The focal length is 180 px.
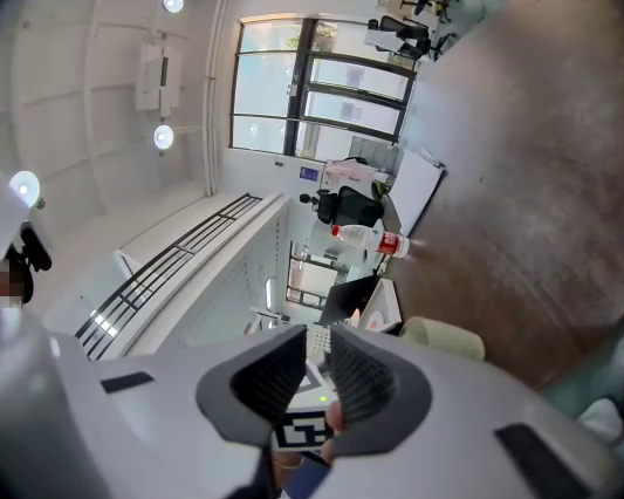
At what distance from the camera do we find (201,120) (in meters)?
3.374

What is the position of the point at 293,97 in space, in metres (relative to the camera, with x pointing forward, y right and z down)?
(3.214, -0.463, -3.431)

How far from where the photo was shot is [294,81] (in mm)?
2986

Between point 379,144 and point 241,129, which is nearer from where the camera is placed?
point 379,144

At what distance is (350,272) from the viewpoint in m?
4.958

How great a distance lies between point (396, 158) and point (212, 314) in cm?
461.7

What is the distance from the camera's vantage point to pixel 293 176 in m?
4.071

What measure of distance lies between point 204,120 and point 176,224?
258.8cm

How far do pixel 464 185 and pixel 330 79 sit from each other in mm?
4393

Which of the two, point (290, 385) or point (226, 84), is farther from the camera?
point (226, 84)

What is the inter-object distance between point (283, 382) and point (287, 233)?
16.491ft

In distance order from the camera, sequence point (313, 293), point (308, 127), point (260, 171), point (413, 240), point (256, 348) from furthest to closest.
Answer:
point (313, 293) > point (260, 171) > point (308, 127) > point (413, 240) > point (256, 348)

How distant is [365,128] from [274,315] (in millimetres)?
3994

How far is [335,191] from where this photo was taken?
363.9cm

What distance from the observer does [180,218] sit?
353.0 cm

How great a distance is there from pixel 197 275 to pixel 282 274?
385.3 cm

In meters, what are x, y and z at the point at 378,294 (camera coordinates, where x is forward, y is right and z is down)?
(0.553, 0.218, 0.150)

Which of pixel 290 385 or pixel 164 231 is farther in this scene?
pixel 164 231

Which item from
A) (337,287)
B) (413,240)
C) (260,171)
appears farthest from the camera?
(260,171)

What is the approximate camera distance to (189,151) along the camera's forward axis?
3.915m

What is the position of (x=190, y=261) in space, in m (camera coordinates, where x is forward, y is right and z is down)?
(2.218, -1.702, 0.189)

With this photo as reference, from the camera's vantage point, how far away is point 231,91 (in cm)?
329.5

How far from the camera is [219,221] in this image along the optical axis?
3546 millimetres
